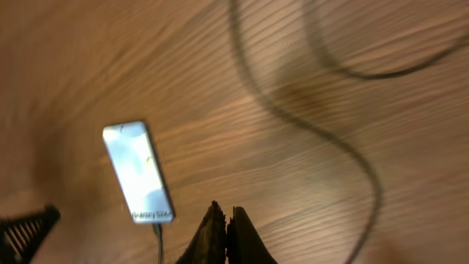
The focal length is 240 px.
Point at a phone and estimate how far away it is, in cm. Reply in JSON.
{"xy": [134, 158], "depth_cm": 34.1}
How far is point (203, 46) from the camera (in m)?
0.28
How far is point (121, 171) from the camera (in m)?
0.35
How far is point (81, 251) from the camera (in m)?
0.44
